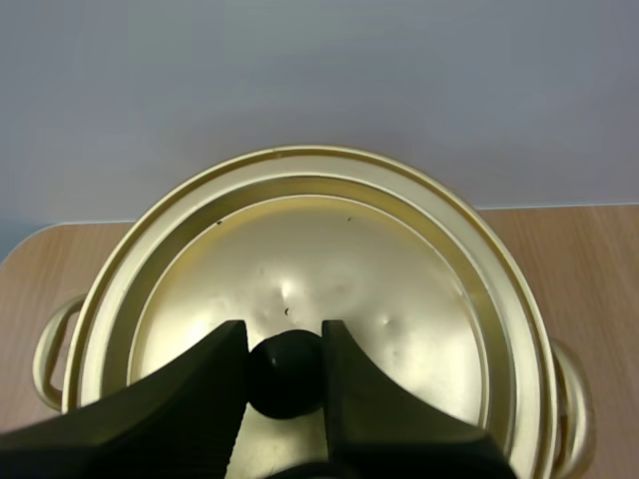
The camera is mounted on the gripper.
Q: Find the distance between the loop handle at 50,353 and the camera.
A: 16.4 cm
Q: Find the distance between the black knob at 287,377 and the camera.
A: 11.3 cm
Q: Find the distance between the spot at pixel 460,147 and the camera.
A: 19.6 cm
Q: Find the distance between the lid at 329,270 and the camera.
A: 14.7 cm
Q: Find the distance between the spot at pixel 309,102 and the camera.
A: 16.9 cm
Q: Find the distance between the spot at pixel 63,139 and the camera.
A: 19.9 cm
